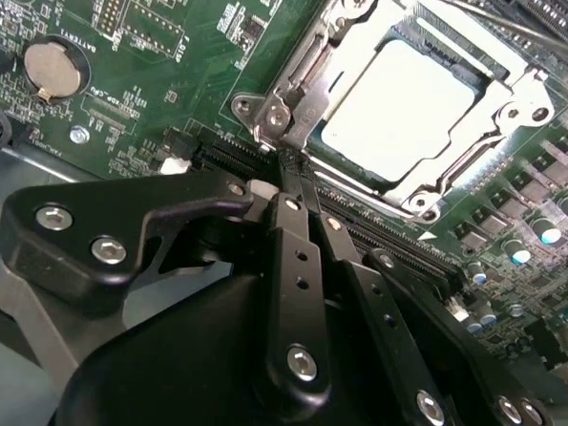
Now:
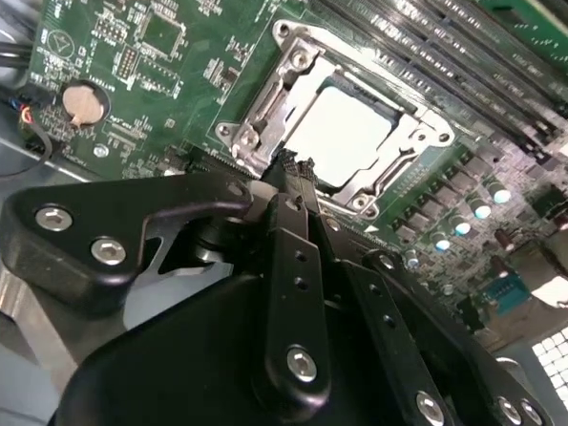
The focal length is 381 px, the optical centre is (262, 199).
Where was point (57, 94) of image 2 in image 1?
[18, 56]
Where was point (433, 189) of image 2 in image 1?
[517, 184]
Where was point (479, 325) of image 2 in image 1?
[561, 357]
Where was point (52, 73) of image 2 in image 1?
[9, 26]
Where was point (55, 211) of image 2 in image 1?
on the gripper
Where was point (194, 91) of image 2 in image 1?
[204, 50]
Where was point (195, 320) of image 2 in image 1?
on the gripper
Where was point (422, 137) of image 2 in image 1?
[513, 112]
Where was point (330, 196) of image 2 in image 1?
[381, 193]
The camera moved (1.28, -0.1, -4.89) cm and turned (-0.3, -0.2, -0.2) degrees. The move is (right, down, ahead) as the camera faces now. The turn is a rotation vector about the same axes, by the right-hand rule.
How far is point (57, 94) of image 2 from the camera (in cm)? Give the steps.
In image 1: (18, 56)
Lens distortion: small
With the camera's turn undone = (18, 56) rotated by (0.3, 0.2, 0.2) degrees = (20, 53)
Shift in y = 53 − 94 = -41 px
Pixels from centre = 53 − 199 = -146 px
Depth = (focal length × move down − pixels from centre × move ahead) ÷ shift = (381 × (-0.1) − (-146) × (-4.89)) ÷ (-41) = (-38.1 − 713.94) ÷ (-41) = -752.04 ÷ (-41) = 18.3 cm
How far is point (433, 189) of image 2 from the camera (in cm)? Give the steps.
In image 1: (517, 184)
Lens distortion: small
With the camera's turn undone = (517, 184) rotated by (0.3, 0.2, 0.2) degrees = (519, 183)
Shift in x = 519 − 433 = 86 px
Pixels from centre = 519 − 262 = 257 px
Depth = (focal length × move right − pixels from centre × move ahead) ÷ shift = (381 × 1.28 − 257 × (-4.89)) ÷ 86 = (487.68 − (-1256.73)) ÷ 86 = 1744.41 ÷ 86 = 20.3 cm
